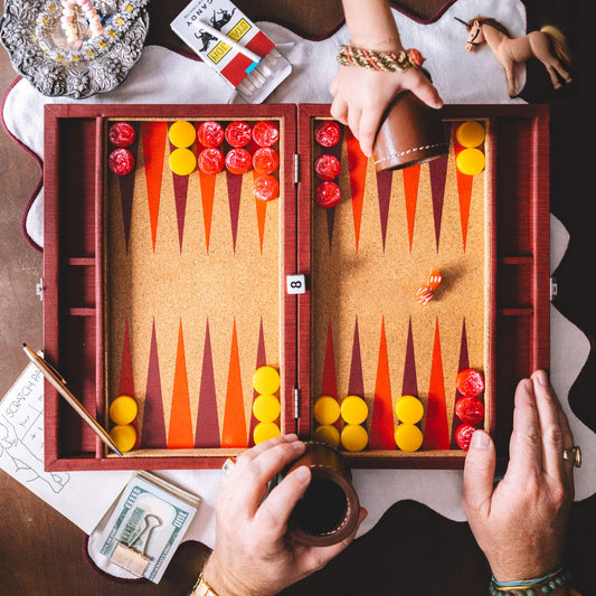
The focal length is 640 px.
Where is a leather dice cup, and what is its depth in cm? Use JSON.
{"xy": [324, 499], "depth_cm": 53.9}
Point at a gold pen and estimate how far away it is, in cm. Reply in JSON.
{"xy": [68, 396], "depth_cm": 57.1}
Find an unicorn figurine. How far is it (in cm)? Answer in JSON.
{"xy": [521, 48], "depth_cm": 61.6}
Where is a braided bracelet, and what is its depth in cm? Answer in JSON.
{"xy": [380, 59], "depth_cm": 49.5}
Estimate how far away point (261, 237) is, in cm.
59.5
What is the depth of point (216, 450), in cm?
59.4
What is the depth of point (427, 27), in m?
0.632
